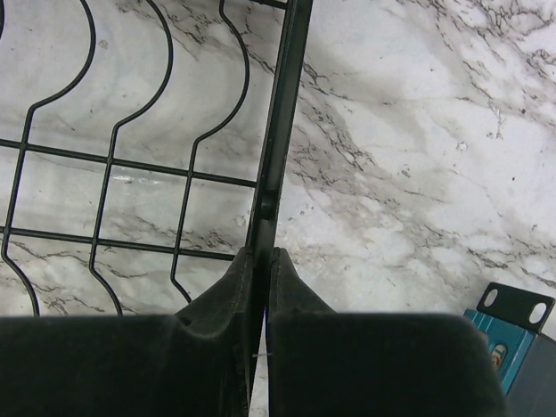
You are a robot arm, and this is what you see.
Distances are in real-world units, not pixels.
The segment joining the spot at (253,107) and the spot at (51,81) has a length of 102 mm.
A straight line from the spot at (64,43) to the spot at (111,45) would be 22 mm long.
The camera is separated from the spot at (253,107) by 191 mm.
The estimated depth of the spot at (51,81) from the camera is 174 mm.
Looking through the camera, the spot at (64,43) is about 175 mm away.
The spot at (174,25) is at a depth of 184 mm.
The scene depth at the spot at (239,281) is 103 mm.
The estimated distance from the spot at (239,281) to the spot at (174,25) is 150 mm.
